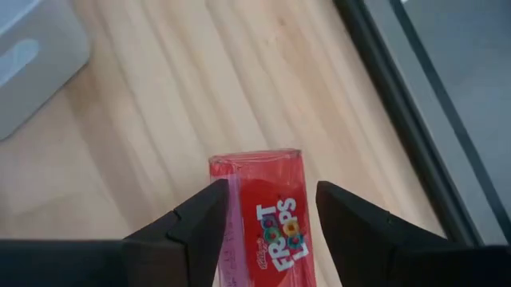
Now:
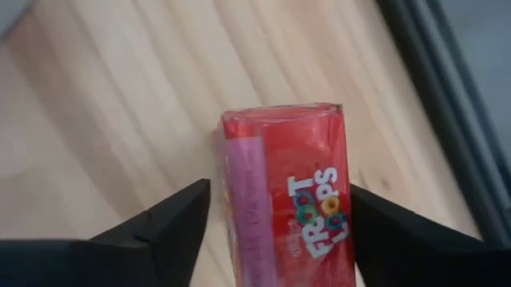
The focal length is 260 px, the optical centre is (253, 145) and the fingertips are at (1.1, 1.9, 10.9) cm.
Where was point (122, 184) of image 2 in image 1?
[139, 204]
